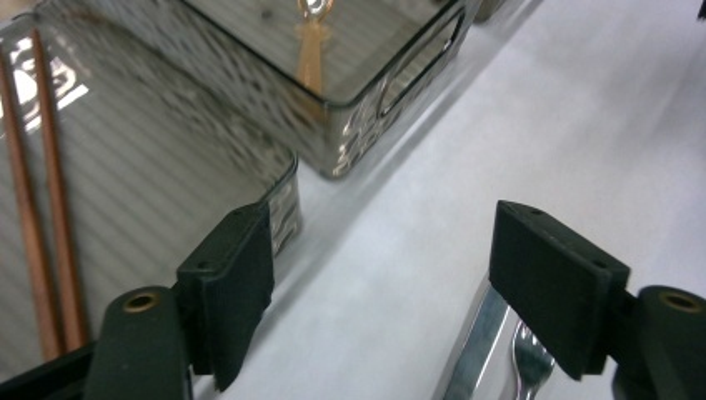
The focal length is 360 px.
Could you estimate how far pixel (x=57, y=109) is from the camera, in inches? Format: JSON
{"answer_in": 9.0}
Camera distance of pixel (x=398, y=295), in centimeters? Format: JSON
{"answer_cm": 20.1}
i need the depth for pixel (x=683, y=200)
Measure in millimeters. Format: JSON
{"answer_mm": 238}
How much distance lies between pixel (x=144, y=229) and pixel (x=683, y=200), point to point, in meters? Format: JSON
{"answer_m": 0.340}
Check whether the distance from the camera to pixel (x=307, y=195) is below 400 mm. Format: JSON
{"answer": true}
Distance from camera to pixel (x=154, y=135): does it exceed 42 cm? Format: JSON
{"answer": false}
